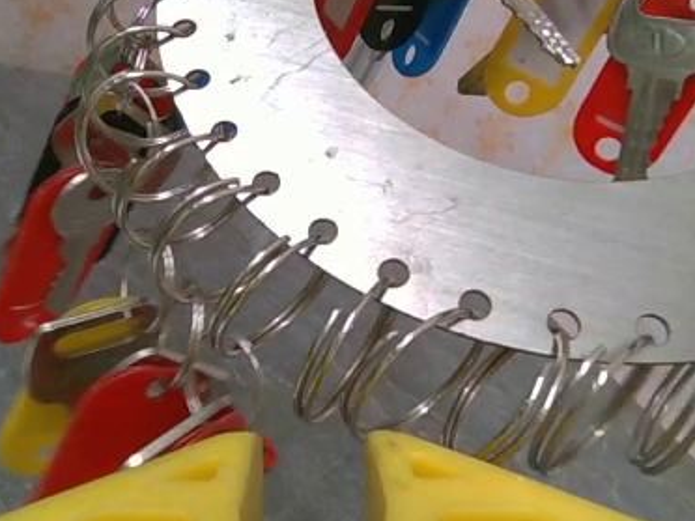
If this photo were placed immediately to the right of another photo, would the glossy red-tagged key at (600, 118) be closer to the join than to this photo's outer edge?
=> no
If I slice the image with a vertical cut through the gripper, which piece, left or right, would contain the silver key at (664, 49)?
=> right
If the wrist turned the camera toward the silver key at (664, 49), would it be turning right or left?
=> right
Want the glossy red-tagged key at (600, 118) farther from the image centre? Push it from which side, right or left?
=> left
